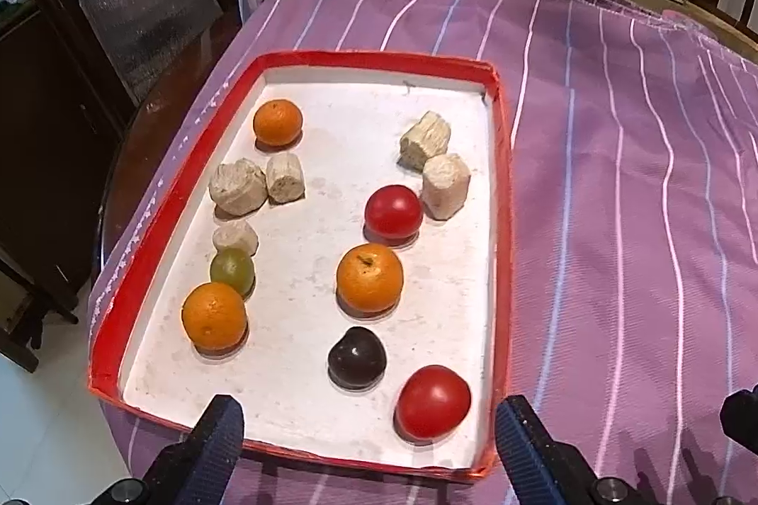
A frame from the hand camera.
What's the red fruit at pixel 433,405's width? 3.4 centimeters
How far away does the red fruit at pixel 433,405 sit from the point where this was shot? 18.0 centimeters
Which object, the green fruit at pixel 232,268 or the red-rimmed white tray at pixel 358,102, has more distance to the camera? the red-rimmed white tray
